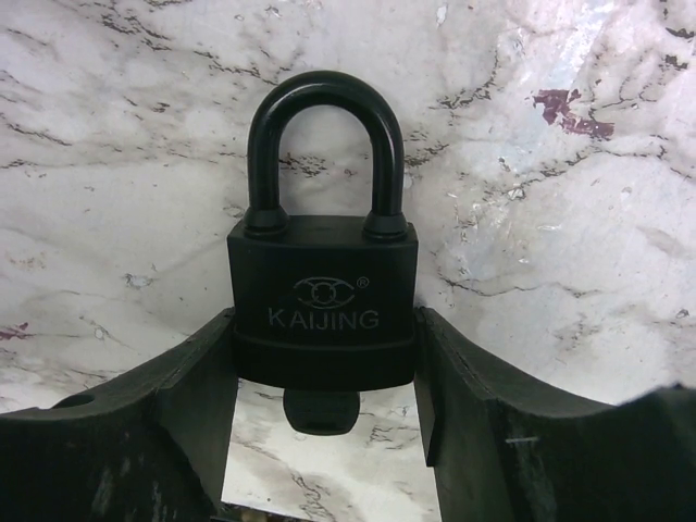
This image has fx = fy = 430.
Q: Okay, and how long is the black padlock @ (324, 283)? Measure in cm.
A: Approximately 8.8 cm.
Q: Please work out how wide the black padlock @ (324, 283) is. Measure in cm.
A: That'd be about 5.2 cm.
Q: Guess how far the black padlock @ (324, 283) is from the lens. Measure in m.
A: Depth: 0.117 m.
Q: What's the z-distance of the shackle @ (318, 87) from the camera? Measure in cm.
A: The shackle @ (318, 87) sits about 10.5 cm away.
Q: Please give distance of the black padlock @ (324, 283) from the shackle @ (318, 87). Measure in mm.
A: The distance is about 50 mm.
